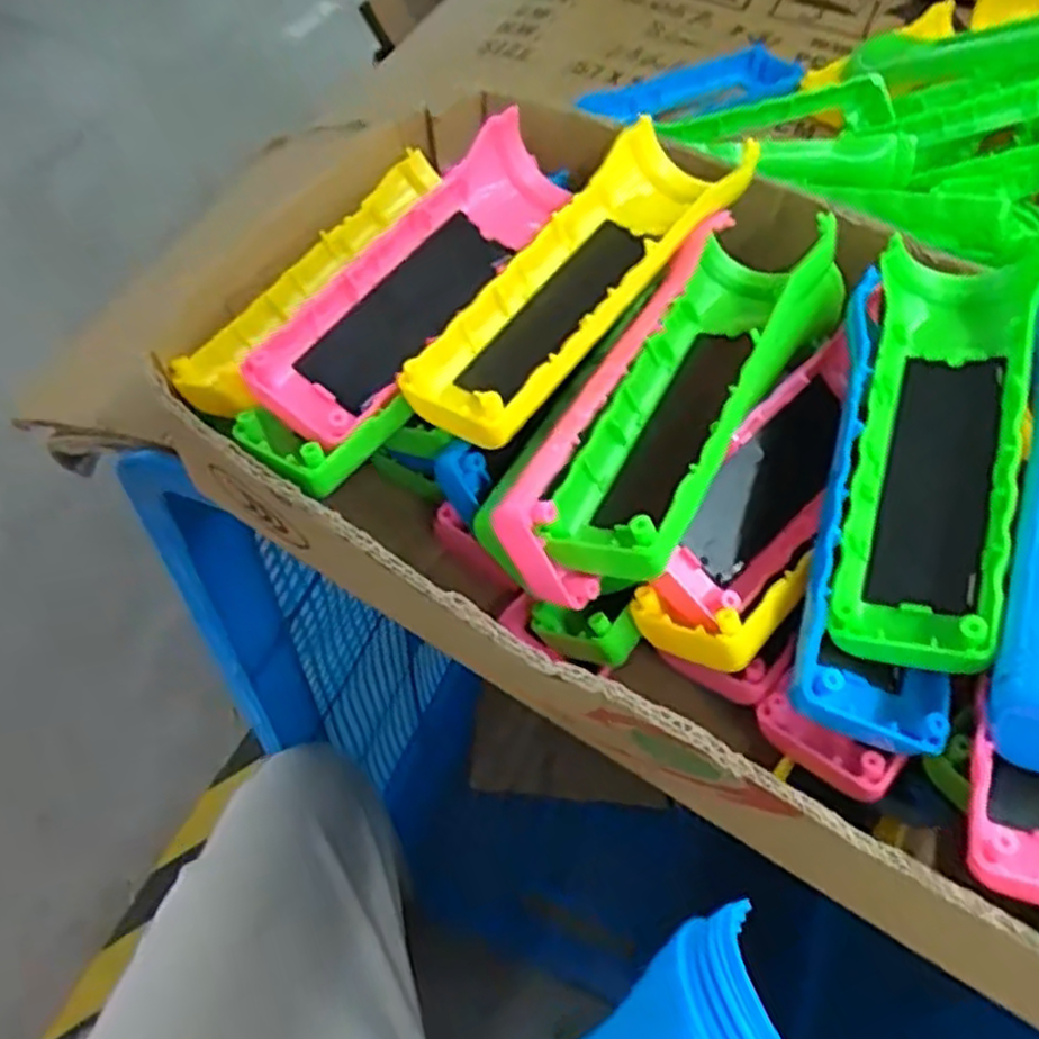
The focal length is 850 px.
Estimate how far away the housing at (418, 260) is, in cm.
29.6
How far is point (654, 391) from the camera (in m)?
0.259
